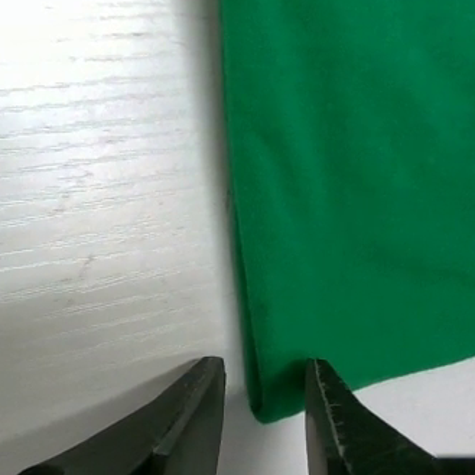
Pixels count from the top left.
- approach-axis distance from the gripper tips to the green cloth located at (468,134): 74 mm
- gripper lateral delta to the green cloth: 64 mm right
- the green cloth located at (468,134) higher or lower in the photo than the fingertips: higher
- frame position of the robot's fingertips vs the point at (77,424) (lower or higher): higher
